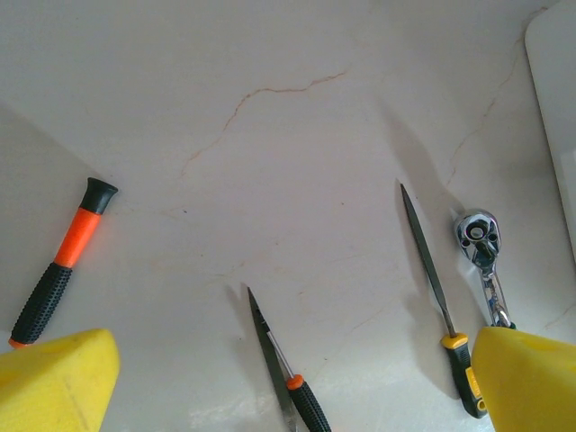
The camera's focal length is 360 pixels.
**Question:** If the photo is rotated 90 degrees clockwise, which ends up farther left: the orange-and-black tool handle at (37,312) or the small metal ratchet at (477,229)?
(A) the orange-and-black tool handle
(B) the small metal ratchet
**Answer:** (A) the orange-and-black tool handle

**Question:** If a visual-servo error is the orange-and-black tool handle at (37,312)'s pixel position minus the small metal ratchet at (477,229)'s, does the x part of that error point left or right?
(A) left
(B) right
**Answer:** (A) left

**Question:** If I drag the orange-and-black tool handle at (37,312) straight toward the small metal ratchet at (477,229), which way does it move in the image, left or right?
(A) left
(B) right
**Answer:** (B) right

